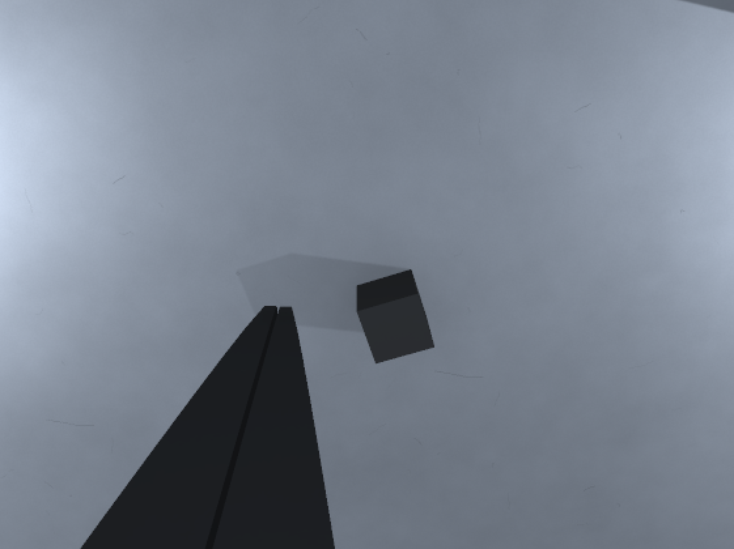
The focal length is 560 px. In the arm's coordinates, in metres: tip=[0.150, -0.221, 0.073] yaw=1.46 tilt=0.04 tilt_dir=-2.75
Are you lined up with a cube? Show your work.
Cube: pixel (393, 316)
Going straight down, the gripper lands at: (316, 180)
Error right in the image ~ 0.037 m
Error up in the image ~ -0.056 m
Image right, in the arm's axes = (cos(yaw), sin(yaw)) = (cos(1.46), sin(1.46)) = (0.111, 0.994)
Image up, in the arm's axes = (-sin(yaw), cos(yaw)) = (-0.994, 0.111)
Move = error right * image right + error up * image up = 0.037 * (0.111, 0.994) + (-0.056) * (-0.994, 0.111) = (0.060, 0.031) m
Target = tip + move = (0.150, -0.221) + (0.060, 0.031) = (0.210, -0.190) m
Length of the move = sqrt(0.060**2 + 0.031**2) = 0.068 m
Lined up (within 0.02 m)? 0.068 >= 0.02, so no
